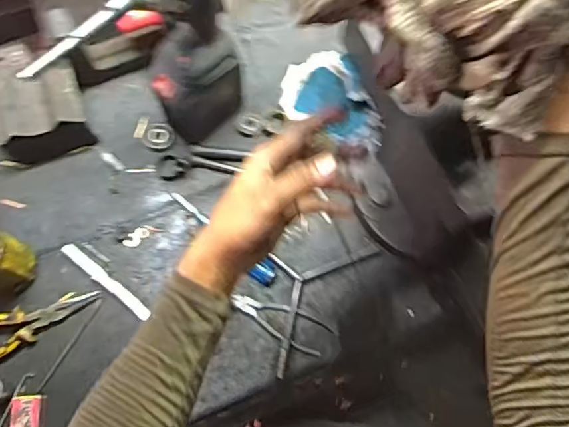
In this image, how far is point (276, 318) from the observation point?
73.8 cm

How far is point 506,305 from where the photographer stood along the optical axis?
1.219ft

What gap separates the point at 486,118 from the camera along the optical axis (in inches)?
13.06

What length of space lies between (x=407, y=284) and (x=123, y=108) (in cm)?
51.1

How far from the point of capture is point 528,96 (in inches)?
12.55

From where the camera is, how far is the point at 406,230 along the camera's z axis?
725 millimetres

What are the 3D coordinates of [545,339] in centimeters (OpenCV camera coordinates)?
(17.4, 8.4, 35.5)

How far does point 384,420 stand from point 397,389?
0.05m

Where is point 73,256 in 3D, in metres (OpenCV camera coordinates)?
(-0.298, 0.061, 0.754)

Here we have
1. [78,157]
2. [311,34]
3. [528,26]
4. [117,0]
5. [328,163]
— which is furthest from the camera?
[311,34]

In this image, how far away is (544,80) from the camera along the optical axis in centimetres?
31.2

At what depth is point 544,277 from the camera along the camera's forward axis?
35.4 cm

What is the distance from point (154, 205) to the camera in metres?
0.79

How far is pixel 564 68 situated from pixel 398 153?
1.311ft

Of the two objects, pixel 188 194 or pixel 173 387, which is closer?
pixel 173 387

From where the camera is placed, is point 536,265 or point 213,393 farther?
point 213,393

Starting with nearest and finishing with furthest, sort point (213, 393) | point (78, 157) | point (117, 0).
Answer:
point (117, 0), point (213, 393), point (78, 157)

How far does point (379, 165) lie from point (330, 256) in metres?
0.14

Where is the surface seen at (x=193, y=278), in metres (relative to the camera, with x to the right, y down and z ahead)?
(-0.076, 0.054, 0.444)

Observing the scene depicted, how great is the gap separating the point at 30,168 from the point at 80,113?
5.36 inches

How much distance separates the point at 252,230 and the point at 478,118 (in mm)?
187

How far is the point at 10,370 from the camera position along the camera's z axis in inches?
28.69

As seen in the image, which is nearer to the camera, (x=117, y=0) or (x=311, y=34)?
(x=117, y=0)
